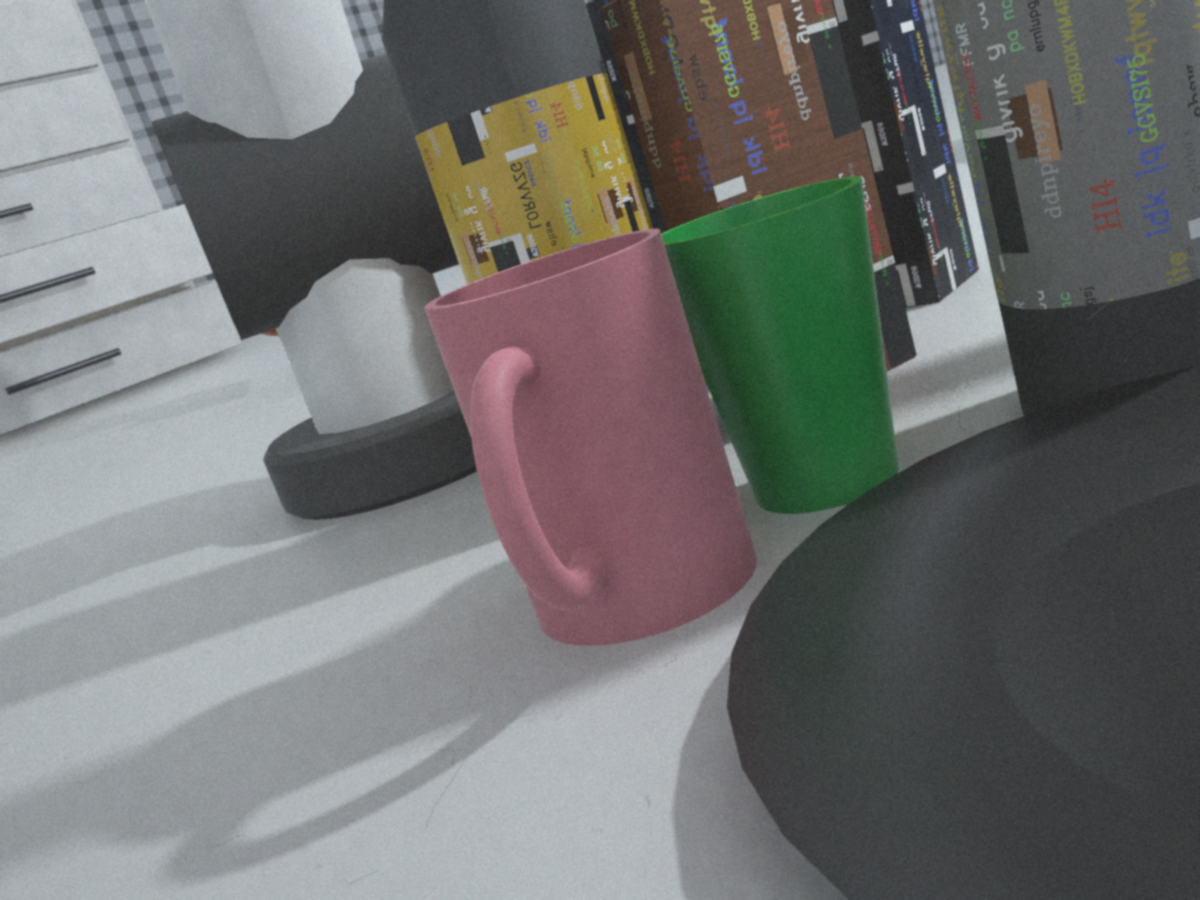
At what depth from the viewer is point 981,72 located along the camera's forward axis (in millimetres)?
315

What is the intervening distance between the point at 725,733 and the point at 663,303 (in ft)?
0.37

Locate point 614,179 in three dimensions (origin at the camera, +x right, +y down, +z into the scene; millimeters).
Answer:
(5, -99, 395)

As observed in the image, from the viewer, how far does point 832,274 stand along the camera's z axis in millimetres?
315

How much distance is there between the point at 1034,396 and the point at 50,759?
335mm

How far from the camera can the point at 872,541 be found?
276 mm

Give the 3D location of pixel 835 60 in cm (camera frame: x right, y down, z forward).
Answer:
(9.4, -15.6, 43.5)

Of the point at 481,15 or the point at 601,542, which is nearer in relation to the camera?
the point at 601,542

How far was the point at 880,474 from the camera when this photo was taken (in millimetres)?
341

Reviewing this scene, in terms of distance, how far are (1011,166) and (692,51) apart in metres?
0.14

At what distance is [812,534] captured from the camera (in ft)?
0.94

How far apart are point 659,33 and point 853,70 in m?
0.17

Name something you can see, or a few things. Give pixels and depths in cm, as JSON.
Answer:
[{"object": "mug", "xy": [597, 440], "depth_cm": 27.9}]

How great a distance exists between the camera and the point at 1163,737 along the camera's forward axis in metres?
0.19

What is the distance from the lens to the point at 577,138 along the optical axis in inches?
15.12

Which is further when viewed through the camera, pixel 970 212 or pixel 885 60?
pixel 970 212

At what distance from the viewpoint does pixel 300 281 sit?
0.50 meters

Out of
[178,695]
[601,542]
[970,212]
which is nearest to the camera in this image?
[601,542]
